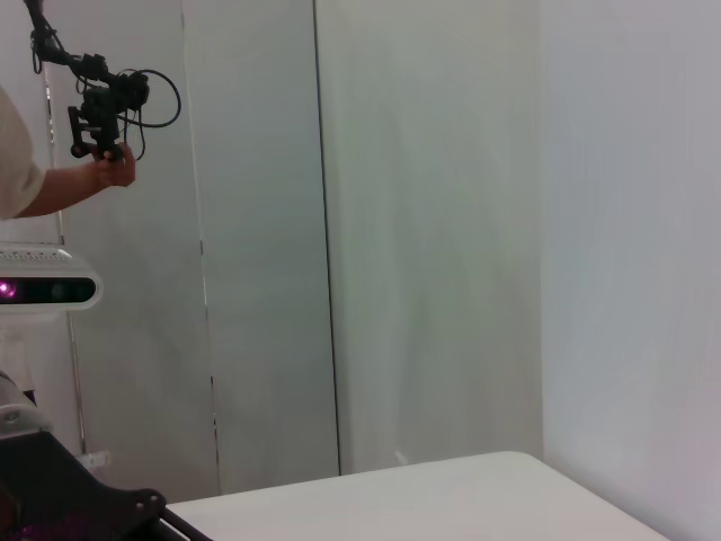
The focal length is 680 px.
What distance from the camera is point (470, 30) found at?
116.2cm

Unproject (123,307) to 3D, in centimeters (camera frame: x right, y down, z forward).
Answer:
(-69.0, 9.7, 193.7)

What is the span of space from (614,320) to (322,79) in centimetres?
144.9

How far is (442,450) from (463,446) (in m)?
0.096

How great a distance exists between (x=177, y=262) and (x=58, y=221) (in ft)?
1.087

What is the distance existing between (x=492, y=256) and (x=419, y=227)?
0.936 feet

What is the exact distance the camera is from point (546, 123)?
0.744 meters

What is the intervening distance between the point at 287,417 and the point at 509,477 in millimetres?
1367

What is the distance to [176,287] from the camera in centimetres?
196.0

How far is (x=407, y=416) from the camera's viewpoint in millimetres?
1551

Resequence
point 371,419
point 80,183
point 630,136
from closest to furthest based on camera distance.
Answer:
point 630,136 → point 80,183 → point 371,419

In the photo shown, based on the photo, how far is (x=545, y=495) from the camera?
712mm

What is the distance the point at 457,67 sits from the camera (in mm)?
1210

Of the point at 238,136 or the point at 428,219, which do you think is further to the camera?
the point at 238,136

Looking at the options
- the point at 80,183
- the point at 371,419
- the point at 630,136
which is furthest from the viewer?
the point at 371,419

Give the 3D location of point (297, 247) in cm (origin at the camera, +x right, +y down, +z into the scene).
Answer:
(-20.7, -7.5, 202.1)

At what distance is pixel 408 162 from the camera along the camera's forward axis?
1440 mm

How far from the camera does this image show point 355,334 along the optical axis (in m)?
1.845

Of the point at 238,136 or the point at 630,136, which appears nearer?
the point at 630,136

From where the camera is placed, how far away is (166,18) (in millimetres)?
1917

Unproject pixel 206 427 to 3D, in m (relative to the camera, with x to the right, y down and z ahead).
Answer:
(-0.473, 0.456, 2.015)

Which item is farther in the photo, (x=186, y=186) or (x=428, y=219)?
(x=186, y=186)

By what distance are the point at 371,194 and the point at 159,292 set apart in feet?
2.342
